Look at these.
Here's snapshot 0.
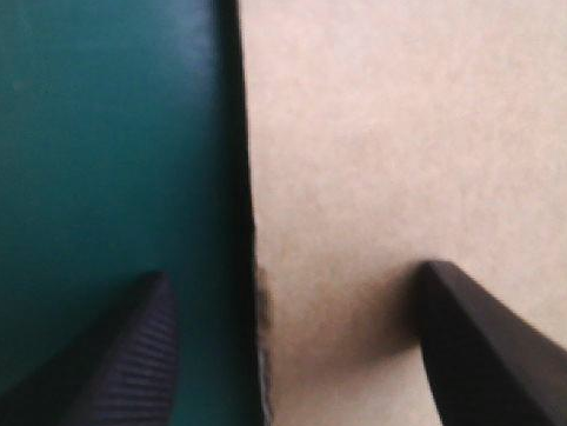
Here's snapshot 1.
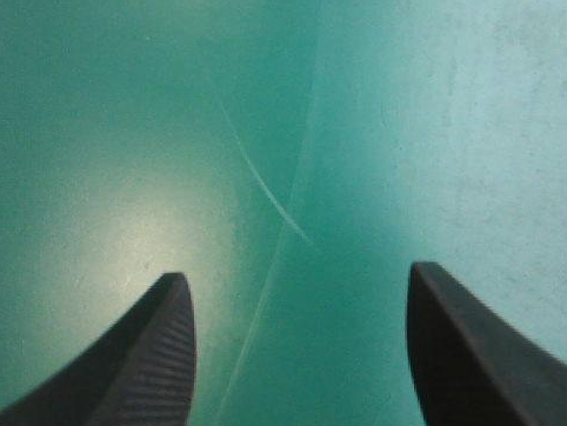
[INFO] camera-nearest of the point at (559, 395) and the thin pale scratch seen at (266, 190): The point at (559, 395)
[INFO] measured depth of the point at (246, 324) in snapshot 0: 13.2 cm
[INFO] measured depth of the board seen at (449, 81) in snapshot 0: 10.8 cm
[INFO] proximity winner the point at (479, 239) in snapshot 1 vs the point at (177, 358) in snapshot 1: The point at (177, 358) in snapshot 1
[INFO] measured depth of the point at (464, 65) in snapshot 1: 28.7 cm
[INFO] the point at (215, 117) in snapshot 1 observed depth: 30.8 cm
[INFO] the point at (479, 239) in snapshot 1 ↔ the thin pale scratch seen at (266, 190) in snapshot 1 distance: 10.9 cm
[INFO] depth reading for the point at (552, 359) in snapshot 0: 8.2 cm
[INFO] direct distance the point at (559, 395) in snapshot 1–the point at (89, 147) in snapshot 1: 28.9 cm
